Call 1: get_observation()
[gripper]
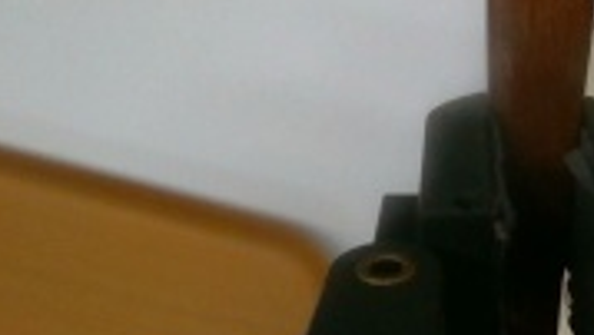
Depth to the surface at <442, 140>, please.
Estimated at 0.086 m.
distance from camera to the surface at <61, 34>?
Approximately 0.338 m.
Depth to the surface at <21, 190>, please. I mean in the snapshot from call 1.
About 0.297 m from the camera.
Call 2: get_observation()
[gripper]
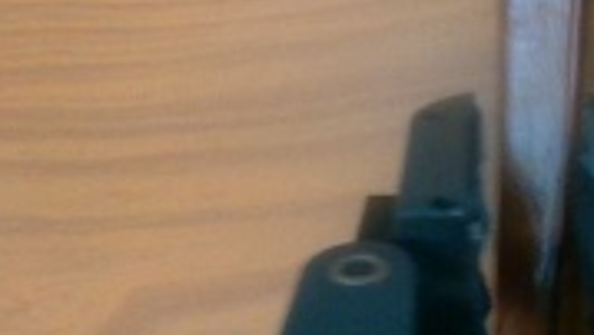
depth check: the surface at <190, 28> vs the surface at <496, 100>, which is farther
The surface at <190, 28>, I'd say.
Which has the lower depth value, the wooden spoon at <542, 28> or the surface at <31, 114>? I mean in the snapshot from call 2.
Closer: the wooden spoon at <542, 28>
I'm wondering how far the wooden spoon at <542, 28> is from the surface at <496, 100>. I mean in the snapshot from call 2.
Just about 0.015 m.
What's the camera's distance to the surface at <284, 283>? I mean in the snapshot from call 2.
Estimated at 0.134 m.
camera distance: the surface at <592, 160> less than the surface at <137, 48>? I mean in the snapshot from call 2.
yes
